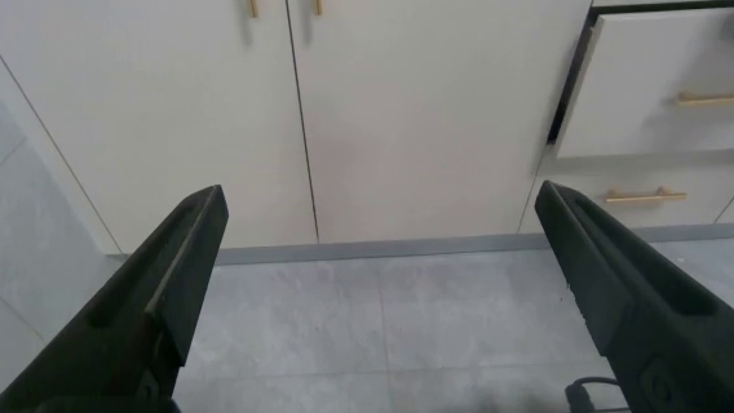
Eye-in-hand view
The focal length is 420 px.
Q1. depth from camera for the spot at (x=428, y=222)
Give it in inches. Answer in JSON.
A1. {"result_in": 33.9}

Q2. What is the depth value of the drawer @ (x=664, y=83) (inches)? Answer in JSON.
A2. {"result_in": 27.0}

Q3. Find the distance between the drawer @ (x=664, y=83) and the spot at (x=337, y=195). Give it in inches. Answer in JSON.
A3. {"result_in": 22.7}

